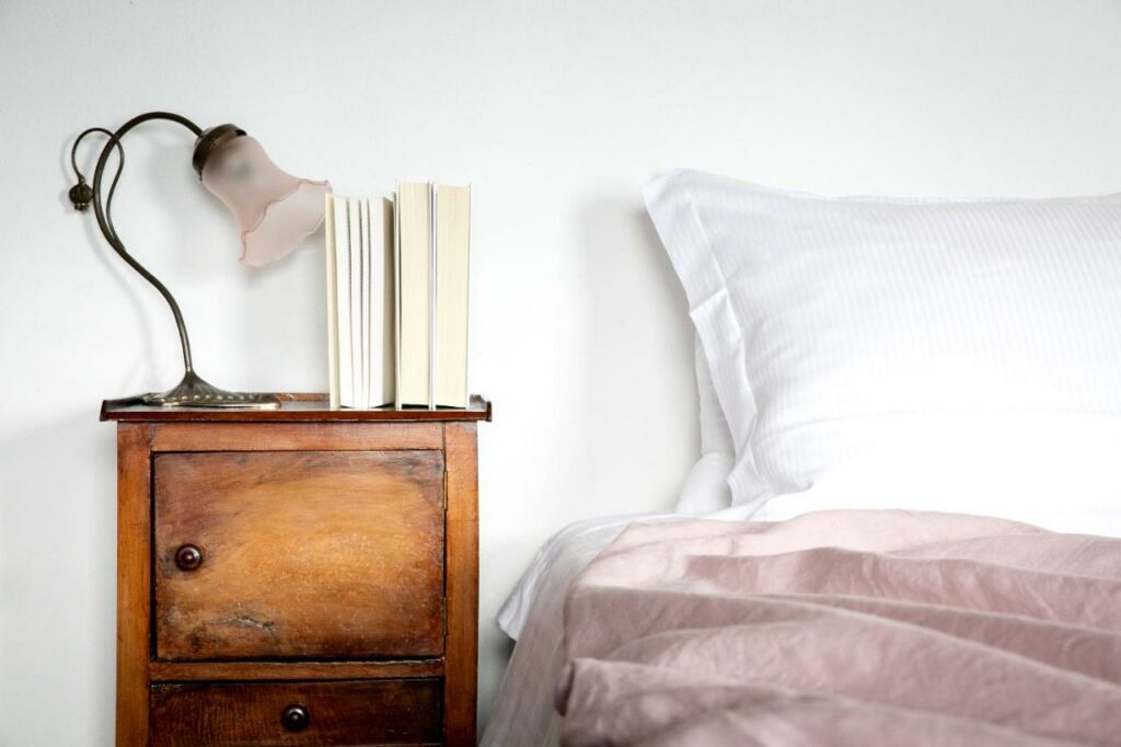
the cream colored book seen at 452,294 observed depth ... 1.4m
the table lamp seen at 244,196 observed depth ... 1.4m
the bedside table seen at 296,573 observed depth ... 1.3m
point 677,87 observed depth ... 1.6m
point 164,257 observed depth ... 1.5m
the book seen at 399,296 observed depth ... 1.3m
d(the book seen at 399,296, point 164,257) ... 0.3m
